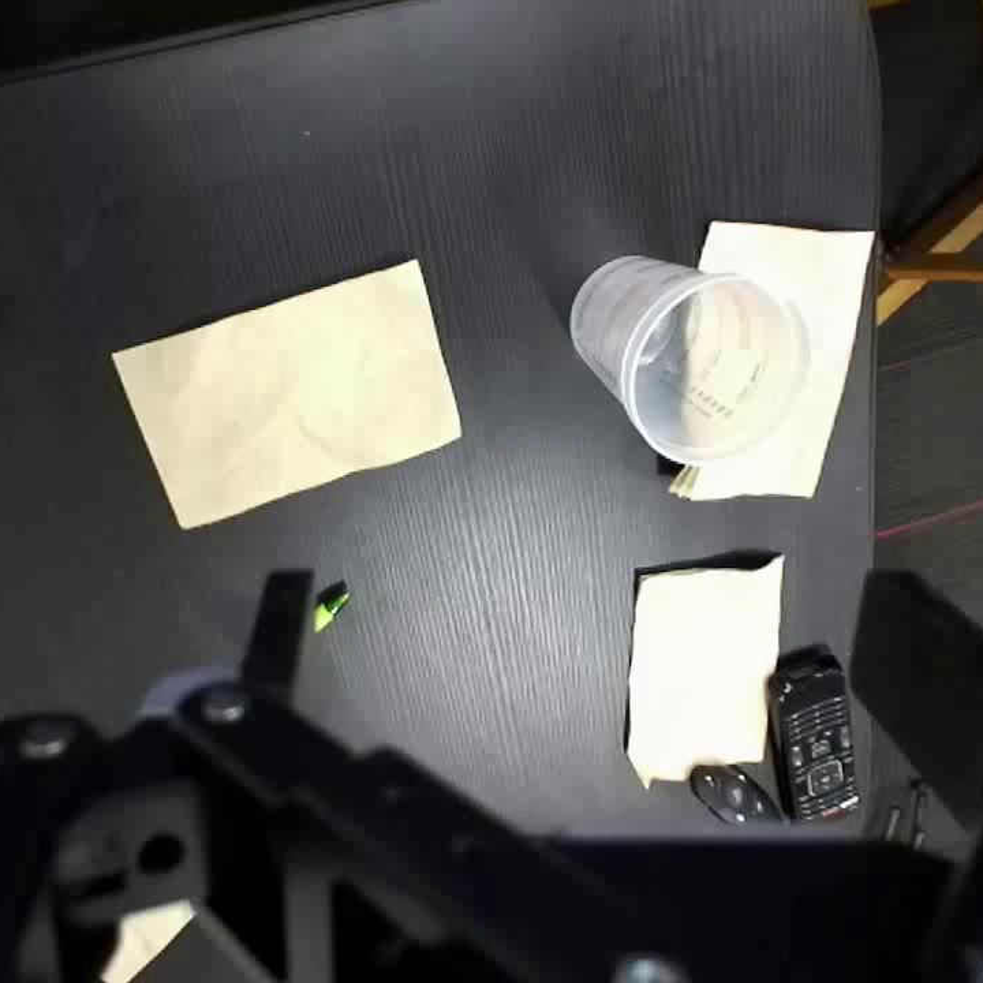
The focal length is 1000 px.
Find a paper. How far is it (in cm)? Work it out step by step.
Pixel: (286, 397)
Endpoints: (147, 443), (440, 351)
Span in pixels = √((440 - 147)² + (443 - 351)²) = 307 px
Physical span ≈ 16.6 cm
Distance = focal length · physical span / span in pixels = 1000 · 16.6 / 307 = 54.1 cm
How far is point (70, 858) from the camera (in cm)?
9.3
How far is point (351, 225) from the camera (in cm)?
51.3
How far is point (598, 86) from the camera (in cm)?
51.1
